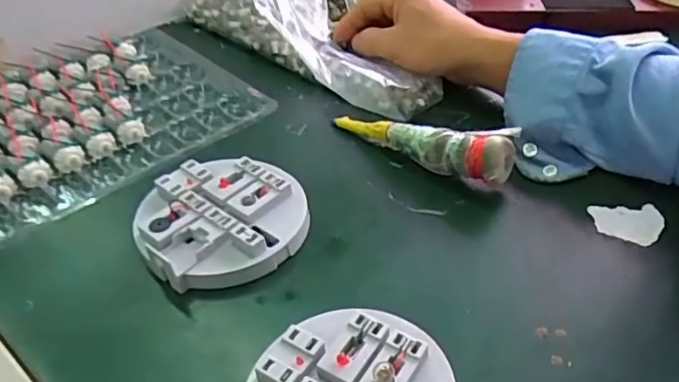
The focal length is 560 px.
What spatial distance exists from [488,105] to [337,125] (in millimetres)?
135

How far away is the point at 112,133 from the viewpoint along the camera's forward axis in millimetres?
450

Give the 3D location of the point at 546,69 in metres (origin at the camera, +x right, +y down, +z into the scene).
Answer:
(0.158, -0.093, 0.403)

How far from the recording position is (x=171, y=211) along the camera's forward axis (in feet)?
1.22

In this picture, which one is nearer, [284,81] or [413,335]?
[413,335]

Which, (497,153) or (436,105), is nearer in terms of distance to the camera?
(497,153)

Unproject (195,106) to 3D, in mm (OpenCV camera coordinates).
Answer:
(-111, -68, 489)

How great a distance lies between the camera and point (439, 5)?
46.6 centimetres

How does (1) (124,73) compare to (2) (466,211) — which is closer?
(2) (466,211)

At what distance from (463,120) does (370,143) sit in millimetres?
86

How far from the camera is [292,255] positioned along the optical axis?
36.5cm

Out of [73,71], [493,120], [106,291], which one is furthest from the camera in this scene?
[73,71]

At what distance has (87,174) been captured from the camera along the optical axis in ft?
1.43

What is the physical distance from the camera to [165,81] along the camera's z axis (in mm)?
515

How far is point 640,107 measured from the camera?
0.38 m

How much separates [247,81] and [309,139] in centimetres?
9.2

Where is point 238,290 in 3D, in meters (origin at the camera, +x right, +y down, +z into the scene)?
(-0.058, 0.060, 0.356)

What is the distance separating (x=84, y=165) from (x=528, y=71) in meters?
0.33

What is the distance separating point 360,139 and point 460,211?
4.33 inches

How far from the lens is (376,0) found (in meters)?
0.51

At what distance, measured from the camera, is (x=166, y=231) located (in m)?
0.36

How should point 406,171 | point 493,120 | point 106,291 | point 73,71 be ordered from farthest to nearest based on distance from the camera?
point 73,71
point 493,120
point 406,171
point 106,291

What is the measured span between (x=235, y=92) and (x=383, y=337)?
0.28 m
